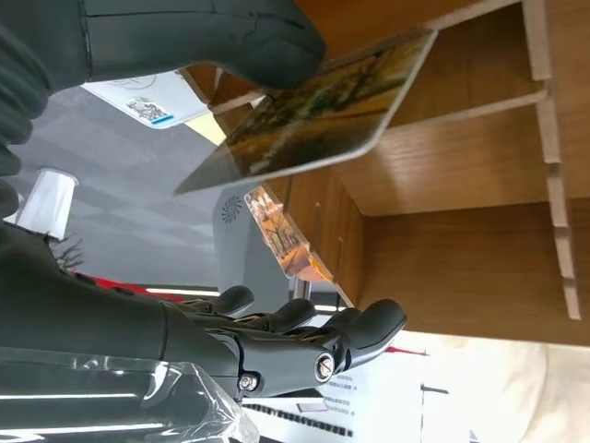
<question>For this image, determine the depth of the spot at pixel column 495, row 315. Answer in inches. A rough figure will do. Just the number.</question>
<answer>6</answer>
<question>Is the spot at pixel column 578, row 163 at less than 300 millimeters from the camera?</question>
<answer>Yes.</answer>
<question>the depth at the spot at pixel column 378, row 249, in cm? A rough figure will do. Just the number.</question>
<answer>21</answer>
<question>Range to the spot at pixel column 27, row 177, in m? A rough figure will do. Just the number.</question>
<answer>2.84</answer>
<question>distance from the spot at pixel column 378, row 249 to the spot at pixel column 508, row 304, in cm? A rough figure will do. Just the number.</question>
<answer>7</answer>
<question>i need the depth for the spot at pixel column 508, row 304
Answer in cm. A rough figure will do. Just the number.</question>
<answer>16</answer>
